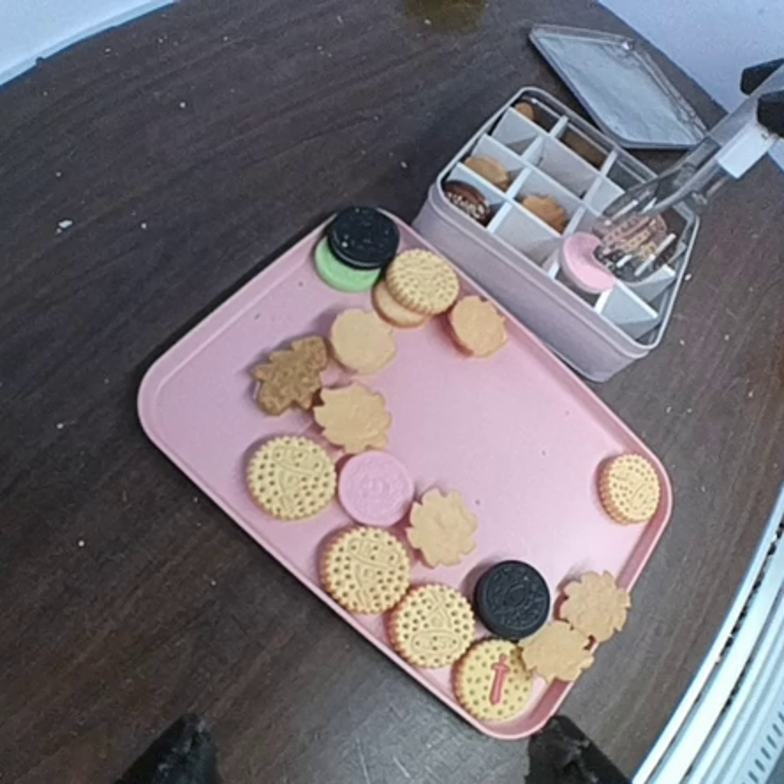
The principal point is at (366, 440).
1. If the camera's axes are x right, y down, z forward, what are the coordinates of the pale pink round cookie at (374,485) relative to the camera, in mm?
(4, 25, 332)
